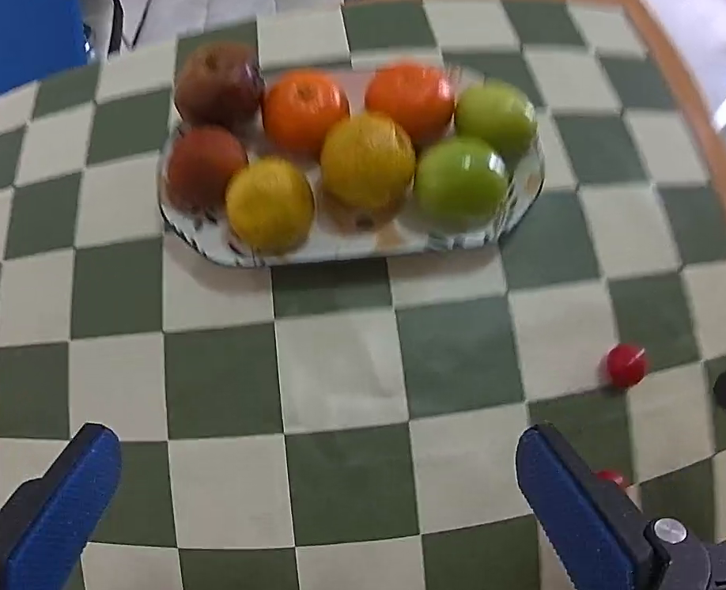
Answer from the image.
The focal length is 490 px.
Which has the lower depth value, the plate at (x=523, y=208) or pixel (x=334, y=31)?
plate at (x=523, y=208)
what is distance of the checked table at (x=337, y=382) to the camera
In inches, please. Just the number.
12.3
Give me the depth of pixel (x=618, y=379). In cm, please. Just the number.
29.9
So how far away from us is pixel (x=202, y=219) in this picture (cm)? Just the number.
32.9
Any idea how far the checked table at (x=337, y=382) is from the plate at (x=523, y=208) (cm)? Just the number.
17.2
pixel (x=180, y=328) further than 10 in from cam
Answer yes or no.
Yes
